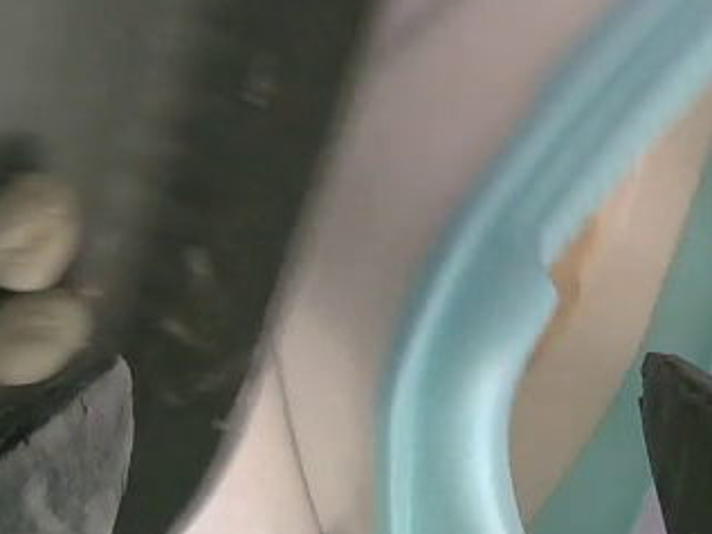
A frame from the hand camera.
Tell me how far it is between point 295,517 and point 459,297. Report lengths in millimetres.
roughly 285 mm
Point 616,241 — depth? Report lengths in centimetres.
roughly 65.2 cm
